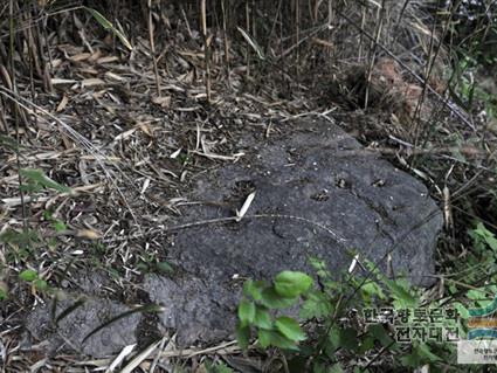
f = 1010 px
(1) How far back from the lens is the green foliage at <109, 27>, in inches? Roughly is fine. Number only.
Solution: 159
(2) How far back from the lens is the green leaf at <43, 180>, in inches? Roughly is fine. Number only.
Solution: 137
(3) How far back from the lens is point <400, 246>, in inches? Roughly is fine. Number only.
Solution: 176
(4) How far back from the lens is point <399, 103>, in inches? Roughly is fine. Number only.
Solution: 211
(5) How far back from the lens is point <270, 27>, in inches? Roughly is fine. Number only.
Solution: 211
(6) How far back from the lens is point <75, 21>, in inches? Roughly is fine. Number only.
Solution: 195
